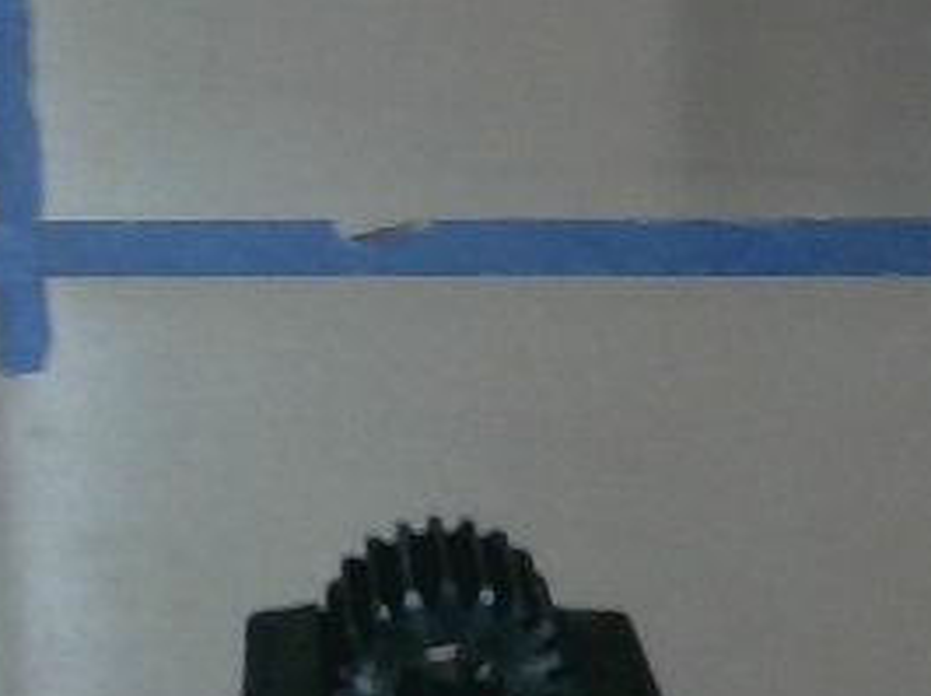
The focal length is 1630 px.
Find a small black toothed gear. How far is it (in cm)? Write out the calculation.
Position in the image: (439, 617)
Edges: (331, 654), (554, 642)
Span in pixels = √((554 − 331)² + (654 − 642)²) = 223 px
Real span ≈ 2.1 cm
Distance = focal length × real span / span in pixels = 1630 × 2.1 / 223 = 15.3 cm
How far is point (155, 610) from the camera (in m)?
0.292
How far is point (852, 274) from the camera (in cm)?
27.5
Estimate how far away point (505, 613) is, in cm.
15.3
